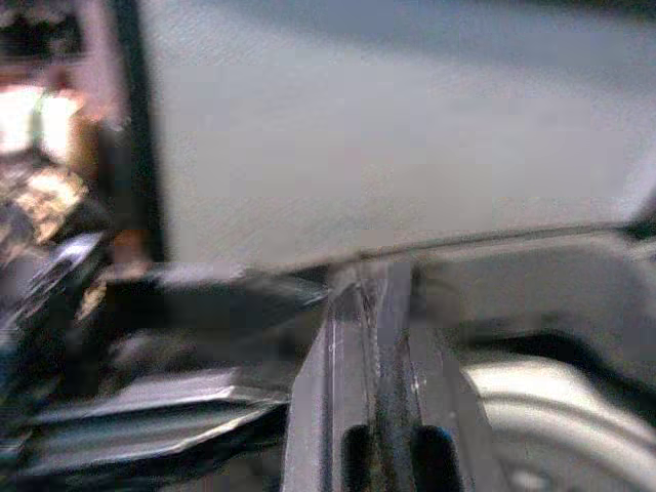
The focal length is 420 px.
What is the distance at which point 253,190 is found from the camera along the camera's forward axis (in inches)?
16.09

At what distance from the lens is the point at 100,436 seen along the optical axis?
0.097 metres

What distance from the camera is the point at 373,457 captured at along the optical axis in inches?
2.55

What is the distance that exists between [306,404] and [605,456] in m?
0.395

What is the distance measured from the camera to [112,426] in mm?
100

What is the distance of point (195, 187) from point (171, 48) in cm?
12.0

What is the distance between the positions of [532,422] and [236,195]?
0.338 metres

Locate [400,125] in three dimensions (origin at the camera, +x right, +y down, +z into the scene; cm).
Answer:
(7.0, -11.2, 40.5)

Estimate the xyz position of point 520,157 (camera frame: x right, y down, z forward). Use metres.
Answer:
(0.208, -0.091, 0.451)

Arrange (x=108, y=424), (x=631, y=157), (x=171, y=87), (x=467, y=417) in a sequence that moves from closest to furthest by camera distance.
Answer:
1. (x=467, y=417)
2. (x=108, y=424)
3. (x=171, y=87)
4. (x=631, y=157)

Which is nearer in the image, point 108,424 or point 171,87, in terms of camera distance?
point 108,424

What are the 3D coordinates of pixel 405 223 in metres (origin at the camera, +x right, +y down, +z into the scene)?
(0.085, -0.019, 0.461)

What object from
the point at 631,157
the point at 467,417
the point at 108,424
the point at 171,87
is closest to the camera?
the point at 467,417

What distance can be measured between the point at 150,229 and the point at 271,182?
0.410 ft

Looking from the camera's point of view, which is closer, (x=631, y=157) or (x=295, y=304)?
(x=295, y=304)

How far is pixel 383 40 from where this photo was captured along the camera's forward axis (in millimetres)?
363

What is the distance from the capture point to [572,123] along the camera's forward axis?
0.443m

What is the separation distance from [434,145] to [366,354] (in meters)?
0.379

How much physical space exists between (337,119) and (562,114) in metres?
0.242

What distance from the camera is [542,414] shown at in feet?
1.160

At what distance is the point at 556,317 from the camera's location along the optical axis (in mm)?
330

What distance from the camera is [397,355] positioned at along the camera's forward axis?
77mm

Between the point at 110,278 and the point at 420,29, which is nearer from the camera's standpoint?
the point at 110,278
